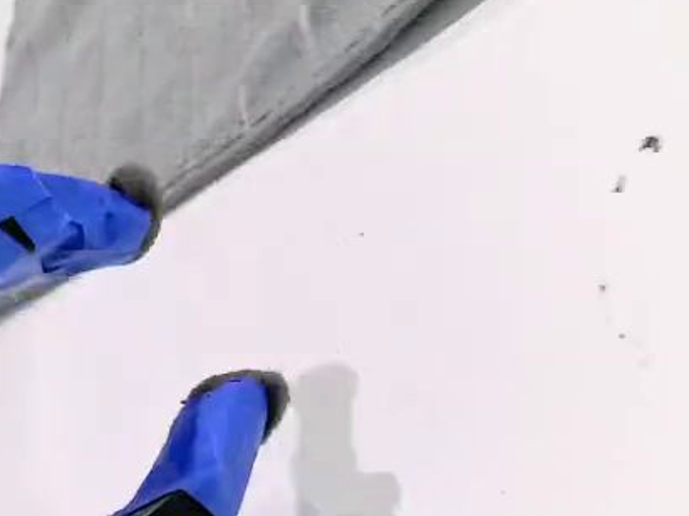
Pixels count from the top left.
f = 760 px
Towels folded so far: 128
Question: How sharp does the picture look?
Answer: Somewhat soft and blurry

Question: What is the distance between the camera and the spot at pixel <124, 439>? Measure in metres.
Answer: ~0.214 m

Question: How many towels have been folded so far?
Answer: So far, 128 towels have been folded.

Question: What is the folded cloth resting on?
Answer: The cloth is lying on a flat, pale surface.

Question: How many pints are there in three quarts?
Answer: There are six pints in three quarts.

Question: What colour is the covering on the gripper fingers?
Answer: Bright blue

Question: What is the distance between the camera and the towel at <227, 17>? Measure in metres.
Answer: ~0.242 m

